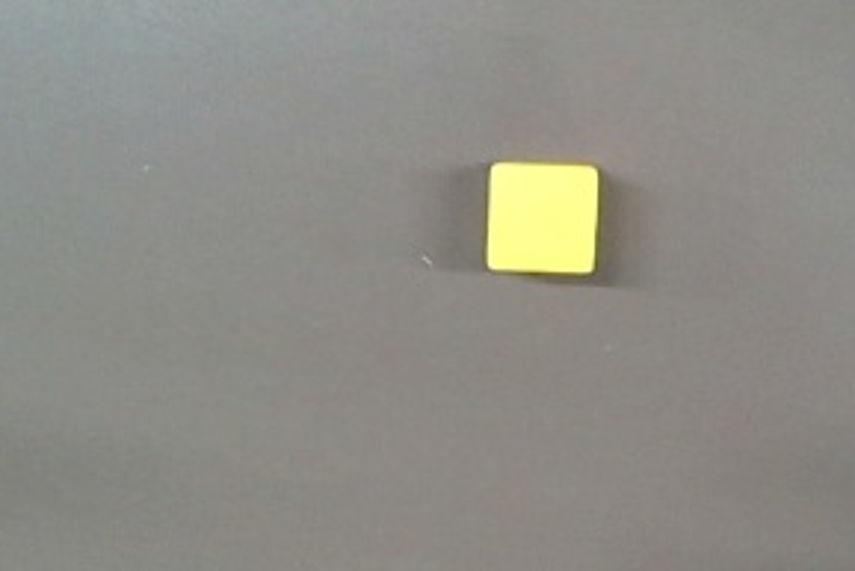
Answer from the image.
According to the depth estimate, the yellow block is 54 centimetres from the camera.
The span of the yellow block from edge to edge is 5 centimetres.
